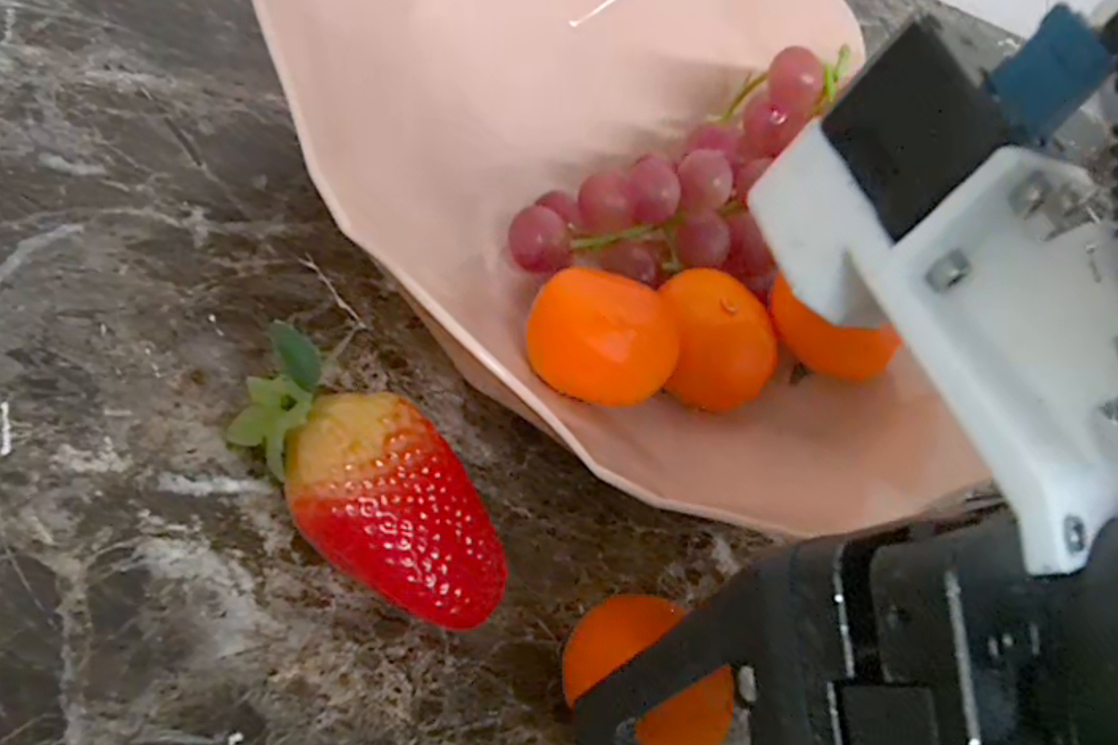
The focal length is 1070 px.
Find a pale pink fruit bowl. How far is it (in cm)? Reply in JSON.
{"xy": [499, 27], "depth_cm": 35.1}
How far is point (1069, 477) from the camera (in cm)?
17.3
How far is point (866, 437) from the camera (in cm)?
33.0
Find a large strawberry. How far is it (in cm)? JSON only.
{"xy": [372, 478], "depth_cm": 23.5}
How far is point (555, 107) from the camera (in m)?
0.36
